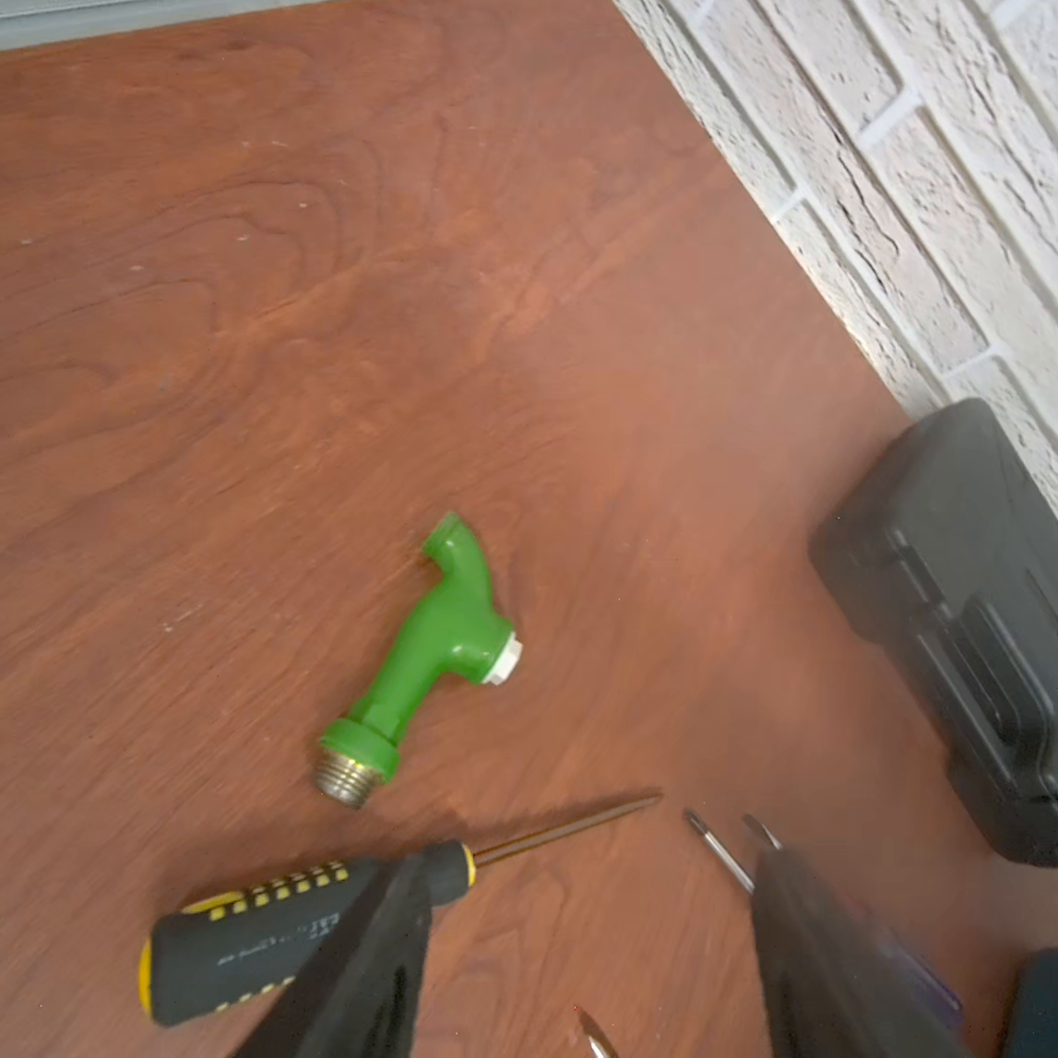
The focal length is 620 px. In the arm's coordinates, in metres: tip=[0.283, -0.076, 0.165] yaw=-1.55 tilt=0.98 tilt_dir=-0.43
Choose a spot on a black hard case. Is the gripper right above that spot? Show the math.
Black hard case: pixel (961, 612)
Spot straight below the gripper: (359, 818)
Offset right in the image ≈ 0.309 m
Offset up in the image ≈ 0.094 m
Image right, in the arm's axes = (cos(yaw), sin(yaw)) = (cos(-1.55), sin(-1.55)) = (0.021, -1.000)
Image up, in the arm's axes = (-sin(yaw), cos(yaw)) = (1.000, 0.021)
Move = offset right × image right + offset up × image up = 0.309 × (0.021, -1.000) + 0.094 × (1.000, 0.021) = (0.100, -0.307) m
Goal = tip + move = (0.283, -0.076) + (0.100, -0.307) = (0.383, -0.383) m
Length of the move = √(0.100² + (-0.307)²) = 0.323 m
Lined up (within 0.02 m)? 0.323 ≥ 0.02, so no
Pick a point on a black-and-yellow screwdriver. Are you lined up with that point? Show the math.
Black-and-yellow screwdriver: pixel (242, 946)
Spot straight below the gripper: (359, 818)
Offset right in the image ≈ -0.034 m
Offset up in the image ≈ -0.028 m
Image right, in the arm's axes = (cos(yaw), sin(yaw)) = (cos(-1.55), sin(-1.55)) = (0.021, -1.000)
Image up, in the arm's axes = (-sin(yaw), cos(yaw)) = (1.000, 0.021)
Move = offset right × image right + offset up × image up = -0.034 × (0.021, -1.000) + (-0.028) × (1.000, 0.021) = (-0.029, 0.033) m
Goal = tip + move = (0.283, -0.076) + (-0.029, 0.033) = (0.254, -0.043) m
Length of the move = √((-0.029)² + 0.033²) = 0.044 m
Lined up (within 0.02 m)? 0.044 ≥ 0.02, so no
